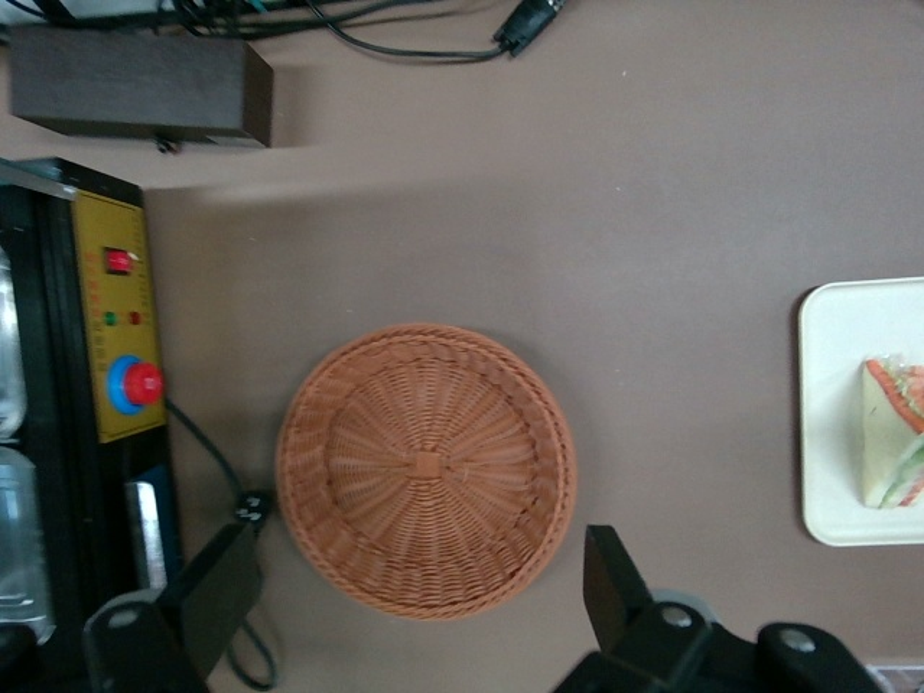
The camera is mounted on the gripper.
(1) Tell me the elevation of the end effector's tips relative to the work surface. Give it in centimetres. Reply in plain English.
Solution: The tips are 42.3 cm up.
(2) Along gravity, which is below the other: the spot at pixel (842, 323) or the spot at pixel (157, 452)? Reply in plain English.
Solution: It's the spot at pixel (842, 323).
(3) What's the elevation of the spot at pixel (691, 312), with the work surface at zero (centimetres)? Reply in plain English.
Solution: It's 0.0 cm up.
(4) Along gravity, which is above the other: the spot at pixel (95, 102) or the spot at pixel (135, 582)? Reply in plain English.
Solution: The spot at pixel (135, 582) is higher.
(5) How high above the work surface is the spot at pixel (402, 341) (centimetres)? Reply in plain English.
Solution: It's 5.2 cm up.
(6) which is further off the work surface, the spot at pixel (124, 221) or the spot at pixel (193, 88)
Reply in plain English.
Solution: The spot at pixel (193, 88) is higher.
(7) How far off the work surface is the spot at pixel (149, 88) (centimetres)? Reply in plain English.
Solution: Its height is 7.1 cm.
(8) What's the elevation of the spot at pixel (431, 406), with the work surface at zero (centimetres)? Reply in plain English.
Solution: It's 1.6 cm up.
